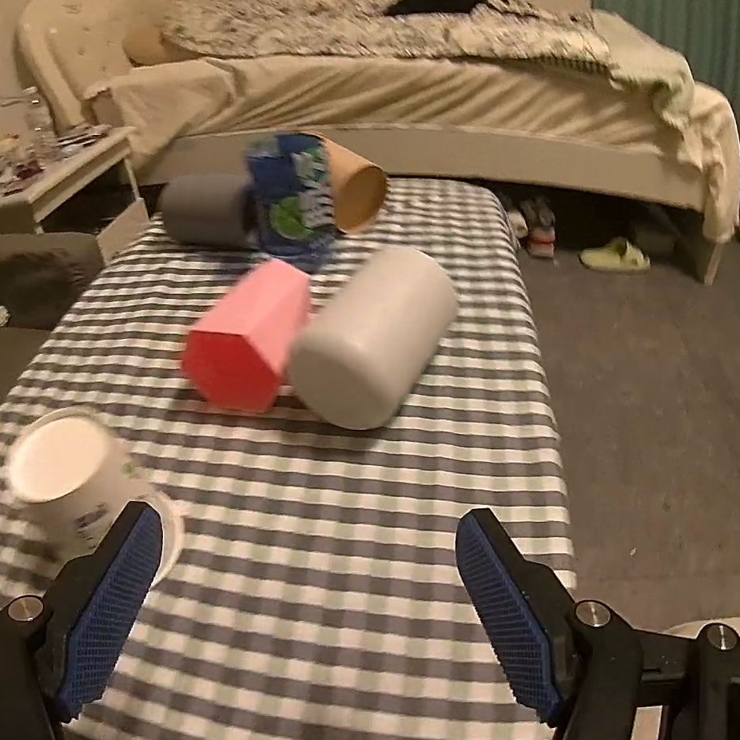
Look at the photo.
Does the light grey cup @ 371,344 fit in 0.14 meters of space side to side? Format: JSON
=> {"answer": true}
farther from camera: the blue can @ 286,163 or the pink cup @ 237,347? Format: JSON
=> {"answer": "blue can"}
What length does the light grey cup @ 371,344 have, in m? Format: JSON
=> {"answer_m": 0.116}
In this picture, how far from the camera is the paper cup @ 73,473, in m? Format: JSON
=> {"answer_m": 0.184}
